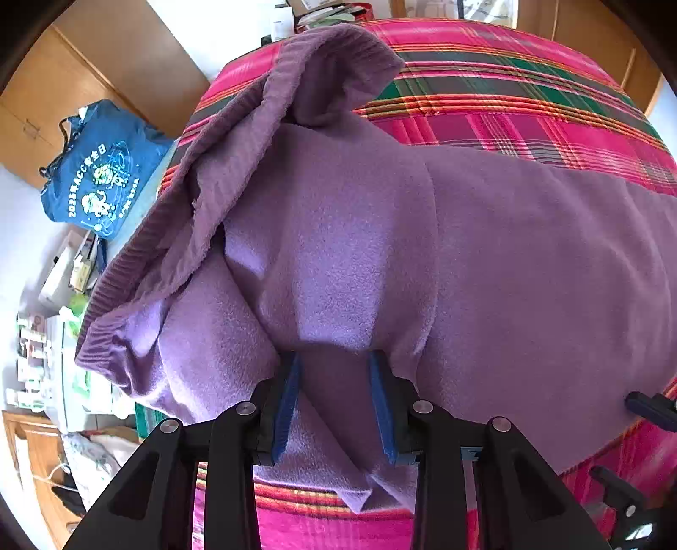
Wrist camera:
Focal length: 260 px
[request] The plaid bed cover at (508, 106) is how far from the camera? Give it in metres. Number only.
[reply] 0.147
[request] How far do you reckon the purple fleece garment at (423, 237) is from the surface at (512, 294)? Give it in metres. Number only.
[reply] 0.058
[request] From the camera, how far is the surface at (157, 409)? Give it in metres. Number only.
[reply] 0.138
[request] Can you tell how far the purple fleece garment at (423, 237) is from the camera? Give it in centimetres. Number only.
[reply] 10.4
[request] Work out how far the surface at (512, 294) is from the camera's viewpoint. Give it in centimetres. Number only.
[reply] 11.1
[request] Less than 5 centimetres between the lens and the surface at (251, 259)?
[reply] no
